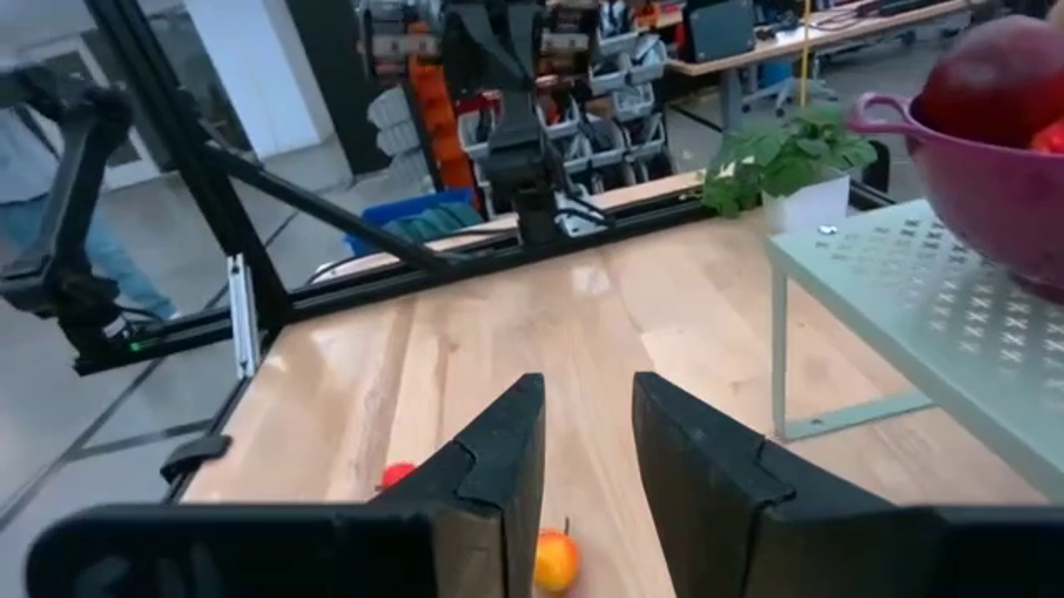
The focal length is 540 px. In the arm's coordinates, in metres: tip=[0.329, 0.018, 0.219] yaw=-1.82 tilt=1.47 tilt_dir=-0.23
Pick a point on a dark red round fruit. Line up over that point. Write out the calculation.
Dark red round fruit: at (991, 97)
Going straight down, the gripper lands: below the picture
Gap right in the picture ≈ 0.166 m
Gap up in the picture ≈ 0.122 m
Picture right, in the arm's axes = (cos(yaw), sin(yaw)) = (cos(-1.82), sin(-1.82)) = (-0.247, -0.969)
Picture up, in the arm's axes = (-sin(yaw), cos(yaw)) = (0.969, -0.247)
Move = gap right * picture right + gap up * picture up = 0.166 * (-0.247, -0.969) + 0.122 * (0.969, -0.247) = (0.077, -0.191) m
New position = tip + move = (0.329, 0.018) + (0.077, -0.191) = (0.406, -0.173) m
Length of the move = sqrt(0.077^2 + (-0.191)^2) = 0.206 m
Already lined up (within 0.02 m)? 0.206 >= 0.02, so no
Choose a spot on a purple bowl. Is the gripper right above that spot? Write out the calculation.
Purple bowl: at (995, 185)
Going straight down, the gripper lands: below the picture
Gap right in the picture ≈ 0.140 m
Gap up in the picture ≈ 0.082 m
Picture right, in the arm's axes = (cos(yaw), sin(yaw)) = (cos(-1.82), sin(-1.82)) = (-0.247, -0.969)
Picture up, in the arm's axes = (-sin(yaw), cos(yaw)) = (0.969, -0.247)
Move = gap right * picture right + gap up * picture up = 0.140 * (-0.247, -0.969) + 0.082 * (0.969, -0.247) = (0.045, -0.156) m
New position = tip + move = (0.329, 0.018) + (0.045, -0.156) = (0.374, -0.138) m
Length of the move = sqrt(0.045^2 + (-0.156)^2) = 0.162 m
Lined up (within 0.02 m)? 0.162 >= 0.02, so no
